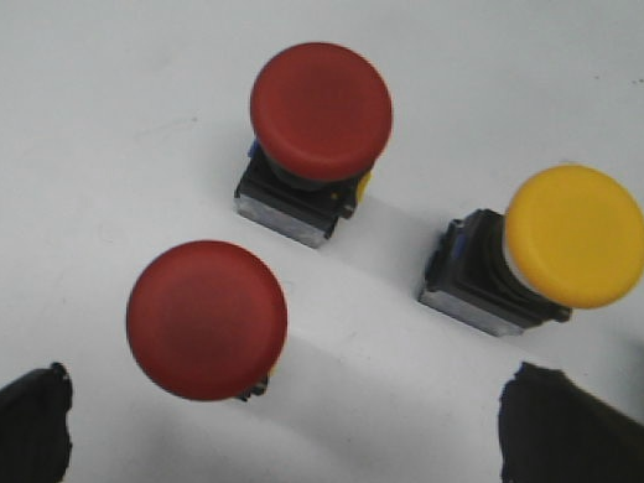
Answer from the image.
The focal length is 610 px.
Query: Turn this photo 90° to the right: does the yellow button at (576, 240) end up above or below the red button at (207, 318)?
Result: below
Query: Which of the yellow button at (576, 240) or the red button at (207, 318) would a wiper moving downward from the image's top border reach sooner?
Result: the yellow button
Query: Which image direction, right or left, takes a centred tool toward the red button at (207, 318)?
Result: left
